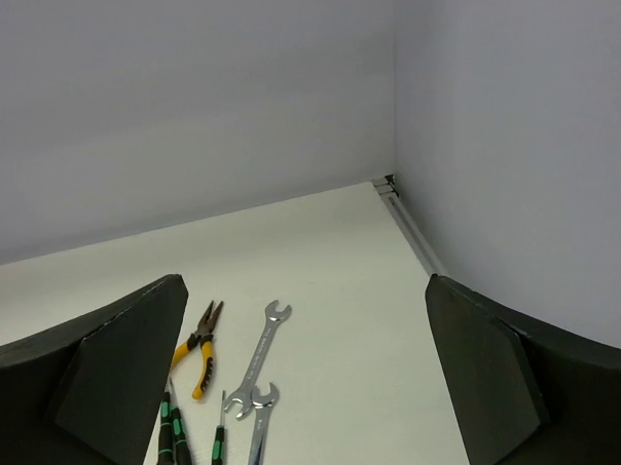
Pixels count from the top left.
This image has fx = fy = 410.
Please tell me the depth of the wrench at <260, 356> as seen from the camera. [millimeters] Tell me briefly. Around 550 millimetres.
Please tell me the depth of point <588, 416> as seen from the camera. [millimeters] Tell me briefly. Around 63 millimetres.
Please tell me the depth of point <502, 416> as seen from the camera. [millimeters] Tell me briefly. Around 91 millimetres.
Please tell me the depth of the metal rail at <409, 223> as seen from the camera. [millimeters] Tell me briefly. Around 748 millimetres.
Please tell me the depth of point <397, 243> as seen from the camera. [millimeters] Tell me briefly. Around 686 millimetres.
Please tell me the depth of point <379, 168> as seen from the camera. [millimeters] Tell me briefly. Around 851 millimetres.
How far does the camera sit from point <396, 224>? [millimeters] Tell me briefly. 723 millimetres or so.
From the camera, how far is point <336, 424>? [millimeters] Tell me briefly. 468 millimetres, roughly.
